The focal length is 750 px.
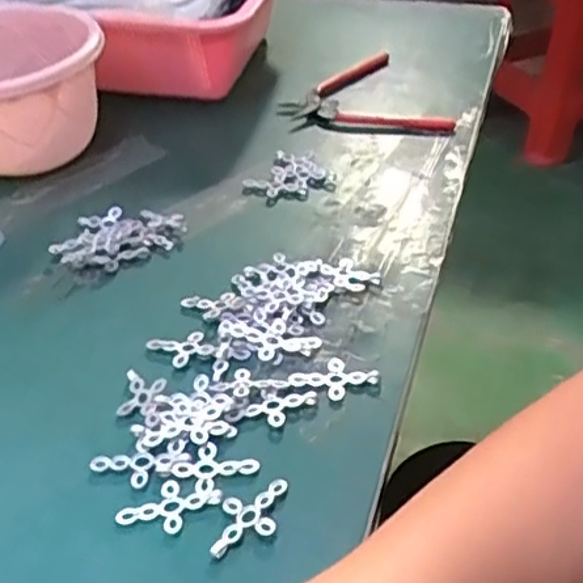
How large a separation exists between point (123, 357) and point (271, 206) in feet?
0.55

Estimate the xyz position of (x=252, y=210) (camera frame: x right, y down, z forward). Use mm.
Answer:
(-28, -57, 540)

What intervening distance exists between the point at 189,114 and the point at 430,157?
0.21 meters

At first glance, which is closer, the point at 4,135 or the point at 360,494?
the point at 360,494

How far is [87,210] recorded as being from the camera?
0.55 meters

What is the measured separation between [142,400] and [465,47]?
0.50m

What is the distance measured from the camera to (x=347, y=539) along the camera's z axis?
34.2 cm

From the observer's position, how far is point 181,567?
329mm

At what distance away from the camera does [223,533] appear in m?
0.34

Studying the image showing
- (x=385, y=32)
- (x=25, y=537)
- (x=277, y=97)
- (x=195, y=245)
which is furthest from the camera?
(x=385, y=32)

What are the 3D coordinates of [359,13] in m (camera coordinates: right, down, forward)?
(0.071, -0.285, 0.794)

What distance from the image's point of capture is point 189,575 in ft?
1.07

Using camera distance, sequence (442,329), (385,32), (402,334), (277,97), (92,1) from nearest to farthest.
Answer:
1. (402,334)
2. (92,1)
3. (277,97)
4. (385,32)
5. (442,329)

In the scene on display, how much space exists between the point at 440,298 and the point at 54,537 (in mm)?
1264

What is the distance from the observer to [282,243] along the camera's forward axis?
0.51 metres

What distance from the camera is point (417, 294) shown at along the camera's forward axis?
18.39 inches

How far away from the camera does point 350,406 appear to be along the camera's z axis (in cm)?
39.9

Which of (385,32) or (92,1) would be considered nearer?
(92,1)

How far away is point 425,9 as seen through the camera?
0.80 m

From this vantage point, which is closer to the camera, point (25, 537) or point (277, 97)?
point (25, 537)

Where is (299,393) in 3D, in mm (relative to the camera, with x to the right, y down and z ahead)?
(4, 56, 404)

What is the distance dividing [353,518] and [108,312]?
21.5 centimetres

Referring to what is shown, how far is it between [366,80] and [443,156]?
0.13 meters
